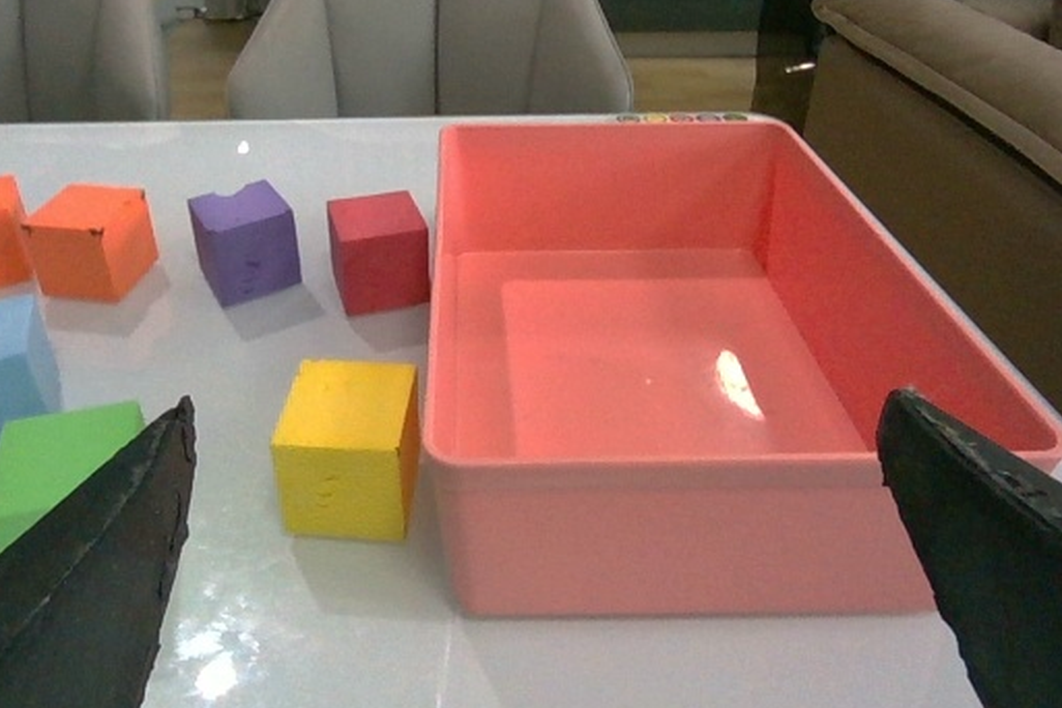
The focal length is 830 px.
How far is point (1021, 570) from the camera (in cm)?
7.7
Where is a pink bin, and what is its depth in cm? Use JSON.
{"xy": [675, 321], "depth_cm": 54.8}
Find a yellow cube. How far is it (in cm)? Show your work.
Position in the image: (344, 446)
Opposite edges: (341, 534), (349, 360)
Size in pixels = √((349 − 341)² + (534 − 360)²) = 174 px
True size ≈ 8.4 cm
Distance = focal length × true size / size in pixels = 830 × 8.4 / 174 = 40.1 cm
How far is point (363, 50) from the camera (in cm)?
105.7
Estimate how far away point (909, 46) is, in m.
1.382
